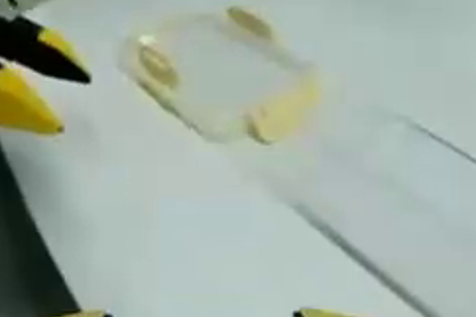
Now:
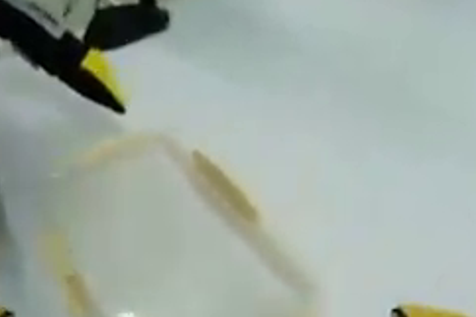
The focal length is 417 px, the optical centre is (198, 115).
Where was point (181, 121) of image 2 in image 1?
[210, 7]
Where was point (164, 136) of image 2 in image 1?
[200, 15]
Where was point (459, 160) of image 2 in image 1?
[406, 14]
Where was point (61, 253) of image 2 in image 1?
[144, 76]
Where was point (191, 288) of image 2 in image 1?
[234, 78]
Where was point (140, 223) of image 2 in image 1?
[194, 55]
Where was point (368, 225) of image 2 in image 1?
[343, 44]
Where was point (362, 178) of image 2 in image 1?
[337, 23]
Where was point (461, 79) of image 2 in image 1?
out of view
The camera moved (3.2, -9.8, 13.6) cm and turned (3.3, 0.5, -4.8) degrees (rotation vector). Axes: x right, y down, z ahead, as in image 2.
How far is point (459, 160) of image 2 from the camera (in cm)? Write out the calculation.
Match in image 1: (406, 14)
Lens distortion: too large to triangulate
Estimated depth ~ 25.9 cm
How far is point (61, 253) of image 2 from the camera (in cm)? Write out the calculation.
Match in image 1: (144, 76)
Lens distortion: too large to triangulate
Estimated depth ~ 22.4 cm
